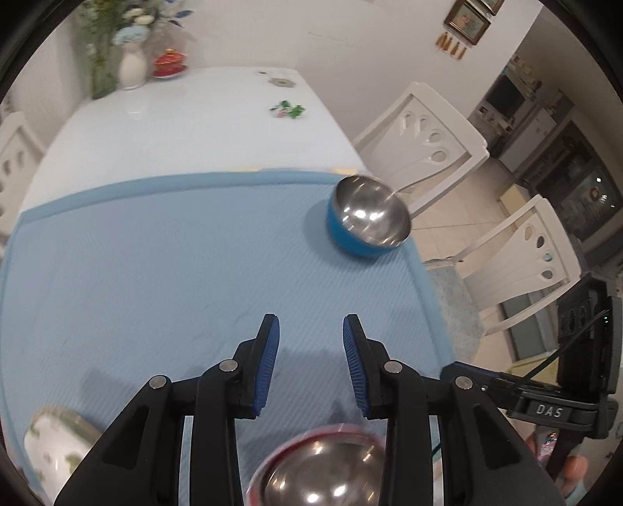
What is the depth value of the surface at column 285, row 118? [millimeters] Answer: It's roughly 465 mm from the lens.
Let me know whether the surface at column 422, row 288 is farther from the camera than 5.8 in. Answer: Yep.
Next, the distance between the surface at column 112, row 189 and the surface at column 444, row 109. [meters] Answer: I get 0.781 m.
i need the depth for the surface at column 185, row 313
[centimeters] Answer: The surface at column 185, row 313 sits about 23.3 cm away.
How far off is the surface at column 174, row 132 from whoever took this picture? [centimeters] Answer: It's 36.2 cm away.
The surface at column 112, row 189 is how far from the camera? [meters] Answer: Around 0.263 m.
